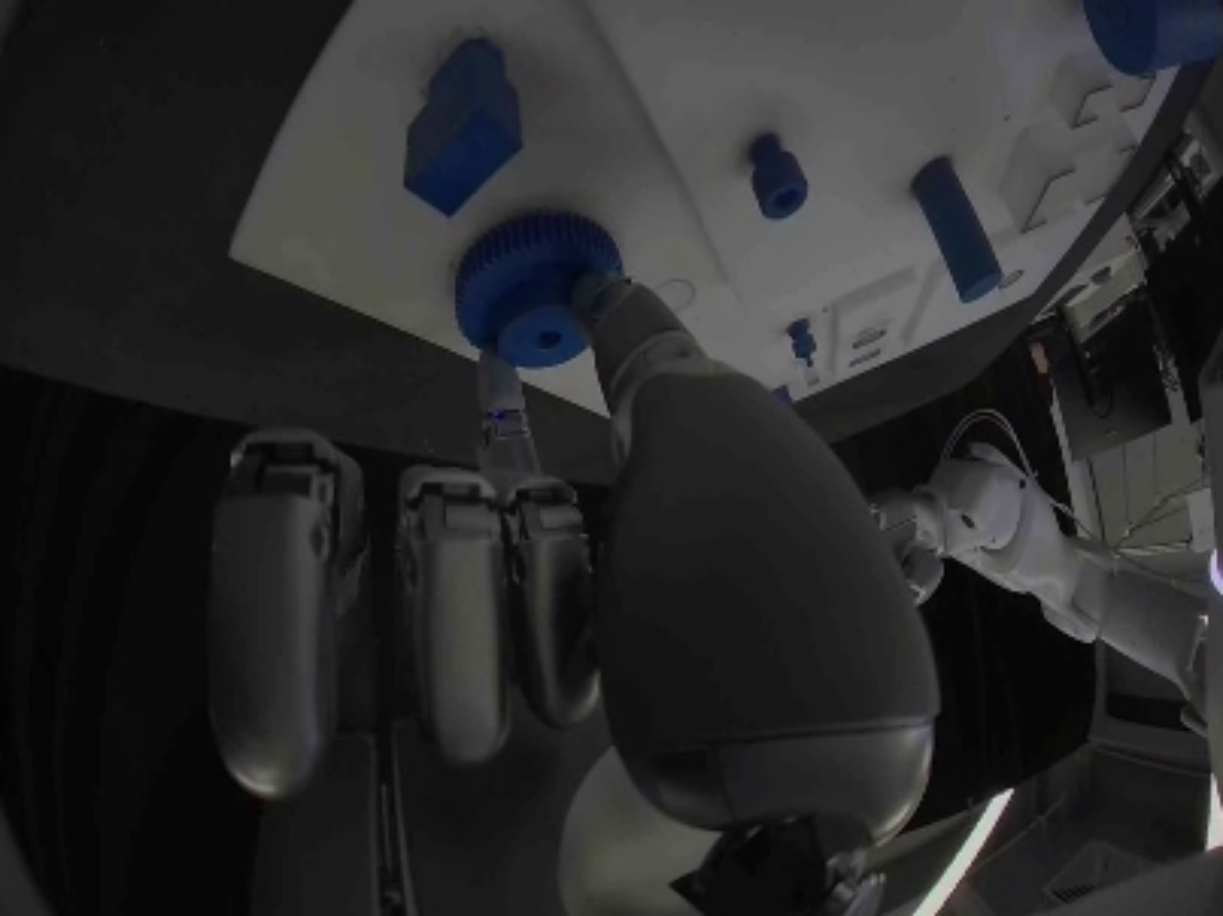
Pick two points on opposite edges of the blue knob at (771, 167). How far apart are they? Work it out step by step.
True size ~ 1.7 cm
Opposite edges: (760, 139), (791, 215)
Apparent size = sqrt((791 - 760)**2 + (215 - 139)**2) = 82 px
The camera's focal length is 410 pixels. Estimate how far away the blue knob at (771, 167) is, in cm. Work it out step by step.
Distance = focal length * true size / apparent size = 410 * 1.7 / 82 = 8.5 cm
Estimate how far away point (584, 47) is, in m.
0.075
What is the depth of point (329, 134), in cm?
7.5
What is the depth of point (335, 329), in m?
0.145
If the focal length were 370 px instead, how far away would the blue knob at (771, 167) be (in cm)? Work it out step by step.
Distance = focal length * true size / apparent size = 370 * 1.7 / 82 = 7.7 cm
